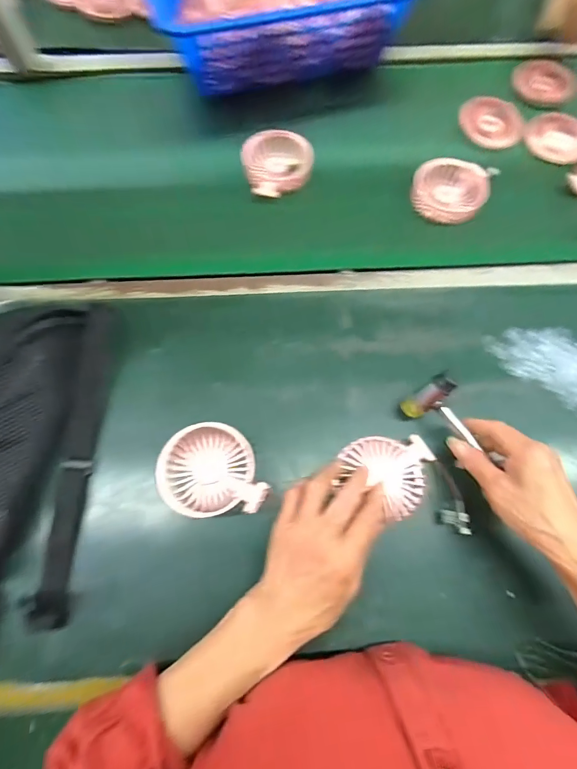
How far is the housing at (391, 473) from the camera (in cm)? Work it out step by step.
Opposite edges: (336, 460), (436, 460)
True size ~ 10.0 cm
Size in the image = 436 - 336 = 100 px
Focal length ~ 370 px
Depth = focal length * true size / size in the image = 370 * 10.0 / 100 = 37.0 cm
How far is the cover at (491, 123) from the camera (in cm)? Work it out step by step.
Opposite edges: (458, 123), (524, 123)
True size ~ 9.8 cm
Size in the image = 524 - 458 = 66 px
Depth = focal length * true size / size in the image = 370 * 9.8 / 66 = 54.9 cm
